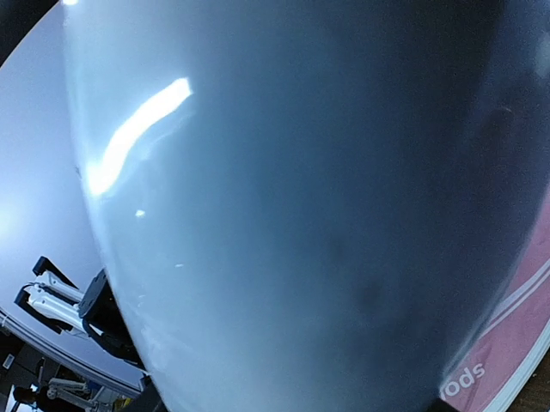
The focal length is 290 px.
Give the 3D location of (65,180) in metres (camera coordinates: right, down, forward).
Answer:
(-0.538, -0.060, 0.597)

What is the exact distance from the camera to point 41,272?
334mm

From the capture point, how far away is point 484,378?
18.4cm

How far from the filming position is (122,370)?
26.14 inches

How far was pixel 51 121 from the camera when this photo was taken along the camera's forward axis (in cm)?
56.8

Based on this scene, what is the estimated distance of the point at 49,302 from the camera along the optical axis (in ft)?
0.976

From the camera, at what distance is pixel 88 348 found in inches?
24.76

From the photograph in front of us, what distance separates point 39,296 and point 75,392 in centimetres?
103.3

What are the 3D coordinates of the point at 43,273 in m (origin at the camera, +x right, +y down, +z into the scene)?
(-0.359, 0.105, 0.334)

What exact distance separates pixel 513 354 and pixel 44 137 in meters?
0.950

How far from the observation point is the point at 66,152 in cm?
59.1

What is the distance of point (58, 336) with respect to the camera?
23.60 inches

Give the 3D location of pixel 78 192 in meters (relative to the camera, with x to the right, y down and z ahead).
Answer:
(-0.503, -0.029, 0.612)

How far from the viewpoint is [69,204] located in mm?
605
